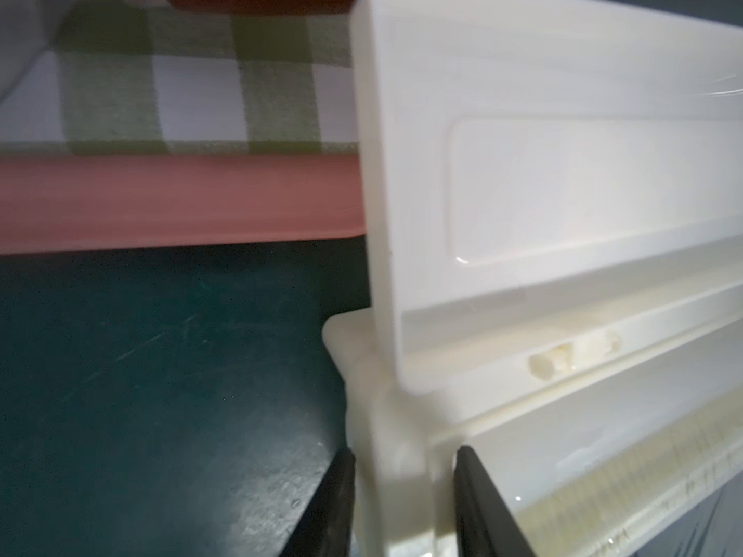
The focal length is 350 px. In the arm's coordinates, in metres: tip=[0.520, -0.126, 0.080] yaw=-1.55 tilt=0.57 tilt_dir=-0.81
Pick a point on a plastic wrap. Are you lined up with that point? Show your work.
Plastic wrap: at (711, 556)
Where the gripper would land: (408, 475)
Offset right in the picture ≈ 0.343 m
Offset up in the picture ≈ -0.215 m
Picture right, in the arm's axes = (cos(yaw), sin(yaw)) = (cos(-1.55), sin(-1.55)) = (0.021, -1.000)
Picture up, in the arm's axes = (-sin(yaw), cos(yaw)) = (1.000, 0.021)
Move = offset right × picture right + offset up × picture up = 0.343 × (0.021, -1.000) + (-0.215) × (1.000, 0.021) = (-0.208, -0.348) m
Goal = tip + move = (0.520, -0.126) + (-0.208, -0.348) = (0.312, -0.474) m
Distance to move = √((-0.208)² + (-0.348)²) = 0.405 m
Lined up (within 0.02 m)? 0.405 ≥ 0.02, so no
